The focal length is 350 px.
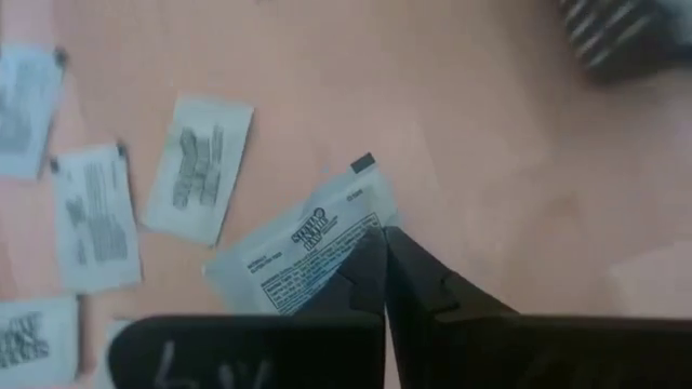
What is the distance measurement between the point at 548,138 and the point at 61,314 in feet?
0.713

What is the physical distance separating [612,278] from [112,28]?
24.2 centimetres

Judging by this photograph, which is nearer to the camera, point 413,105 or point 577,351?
point 577,351

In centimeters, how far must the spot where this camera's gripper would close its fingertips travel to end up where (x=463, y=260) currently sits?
5.0

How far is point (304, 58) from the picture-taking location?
0.155m

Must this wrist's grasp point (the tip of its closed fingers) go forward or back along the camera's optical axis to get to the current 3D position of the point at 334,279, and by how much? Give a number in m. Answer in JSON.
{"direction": "back", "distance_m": 0.038}

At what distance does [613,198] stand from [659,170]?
2.2 centimetres

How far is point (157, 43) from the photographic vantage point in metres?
0.161

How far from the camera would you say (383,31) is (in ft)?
0.508

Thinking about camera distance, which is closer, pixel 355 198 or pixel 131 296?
pixel 355 198

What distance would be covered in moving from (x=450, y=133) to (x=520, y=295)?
2.79 inches

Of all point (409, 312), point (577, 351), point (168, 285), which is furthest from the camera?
point (168, 285)

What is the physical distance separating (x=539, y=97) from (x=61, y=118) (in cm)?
21.1

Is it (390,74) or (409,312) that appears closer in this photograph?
(409,312)

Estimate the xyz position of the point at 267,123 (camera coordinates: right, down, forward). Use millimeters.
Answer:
(-33, -31, 153)

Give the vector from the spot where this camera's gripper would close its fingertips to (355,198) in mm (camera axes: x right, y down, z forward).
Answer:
(-7, -17, 0)

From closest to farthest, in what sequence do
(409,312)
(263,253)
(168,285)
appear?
(409,312) → (263,253) → (168,285)

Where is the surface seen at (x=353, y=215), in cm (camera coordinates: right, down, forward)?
(0.3, 0.7, 10.9)

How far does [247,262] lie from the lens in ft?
0.347

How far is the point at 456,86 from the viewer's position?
0.150 metres

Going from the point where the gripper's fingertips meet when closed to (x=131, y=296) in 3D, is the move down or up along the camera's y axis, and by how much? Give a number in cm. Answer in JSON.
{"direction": "down", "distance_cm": 2.5}

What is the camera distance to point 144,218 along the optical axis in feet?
0.495

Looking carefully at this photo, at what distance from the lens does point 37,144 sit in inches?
6.22

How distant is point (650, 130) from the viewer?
143 millimetres

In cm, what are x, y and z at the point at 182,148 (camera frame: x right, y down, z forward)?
(-7.1, -2.0, 15.4)

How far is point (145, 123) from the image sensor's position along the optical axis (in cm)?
15.6

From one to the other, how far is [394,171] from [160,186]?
3.97 inches
